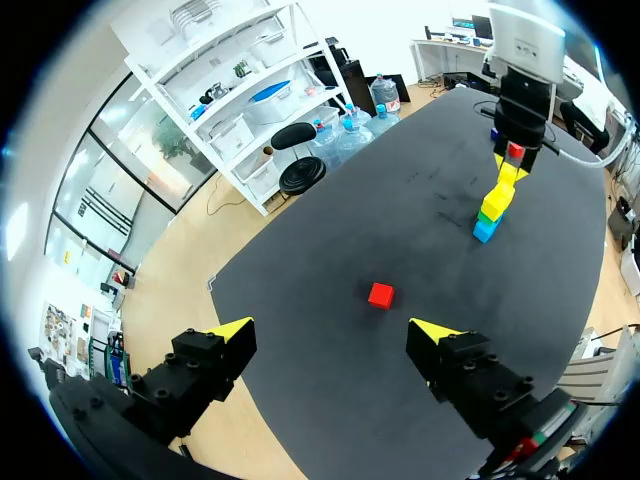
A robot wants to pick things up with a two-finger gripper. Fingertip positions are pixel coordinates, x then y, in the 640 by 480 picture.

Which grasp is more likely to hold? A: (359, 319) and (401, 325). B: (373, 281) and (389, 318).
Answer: B

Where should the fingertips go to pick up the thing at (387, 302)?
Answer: [[367, 295], [398, 302]]

